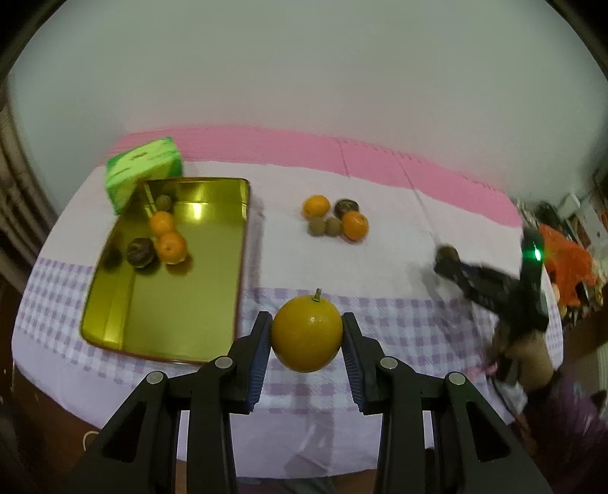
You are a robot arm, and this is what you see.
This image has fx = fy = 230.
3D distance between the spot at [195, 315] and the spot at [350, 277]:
195 millimetres
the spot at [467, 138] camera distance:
458 millimetres
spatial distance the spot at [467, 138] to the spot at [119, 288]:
798 millimetres
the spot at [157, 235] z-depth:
259 millimetres
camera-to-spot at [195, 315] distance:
236 millimetres
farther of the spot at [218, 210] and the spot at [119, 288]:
the spot at [218, 210]
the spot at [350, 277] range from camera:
298 millimetres
